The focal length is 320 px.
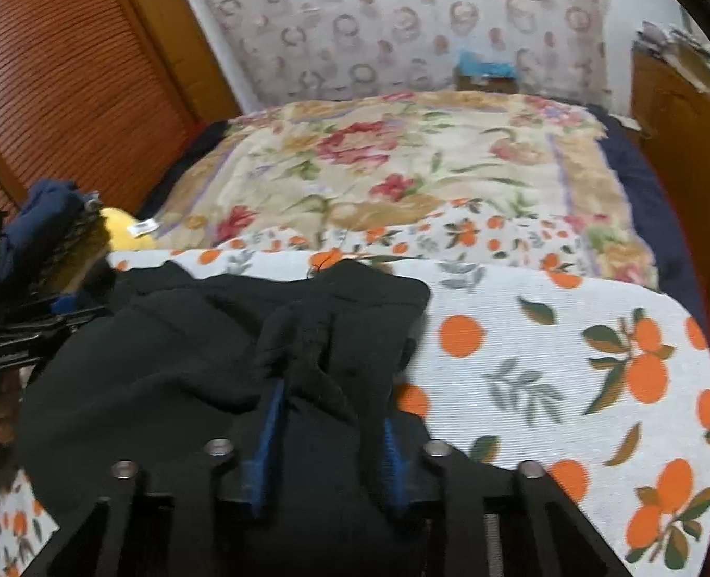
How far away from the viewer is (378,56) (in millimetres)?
1437

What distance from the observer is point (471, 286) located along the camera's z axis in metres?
0.14

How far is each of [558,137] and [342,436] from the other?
3.081ft

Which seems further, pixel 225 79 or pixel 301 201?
pixel 225 79

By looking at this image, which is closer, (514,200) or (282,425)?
(282,425)

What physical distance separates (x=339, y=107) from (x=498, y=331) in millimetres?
1165

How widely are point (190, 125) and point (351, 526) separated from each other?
1.34 meters

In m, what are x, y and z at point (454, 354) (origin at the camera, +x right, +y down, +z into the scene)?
(0.042, 0.027, 0.129)

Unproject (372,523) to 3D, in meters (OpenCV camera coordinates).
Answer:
(0.007, 0.072, 0.079)

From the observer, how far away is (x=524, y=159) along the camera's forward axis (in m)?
0.65

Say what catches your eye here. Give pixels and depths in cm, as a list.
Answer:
- bed (413, 169): 70.3 cm

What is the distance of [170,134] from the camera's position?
0.95 m

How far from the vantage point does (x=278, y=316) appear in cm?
14.0

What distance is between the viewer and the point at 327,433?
4.06 inches

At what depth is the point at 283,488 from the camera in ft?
0.27

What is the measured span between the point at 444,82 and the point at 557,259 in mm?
1492

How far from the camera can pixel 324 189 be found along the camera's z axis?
72.1 centimetres

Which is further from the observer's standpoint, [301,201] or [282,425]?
[301,201]
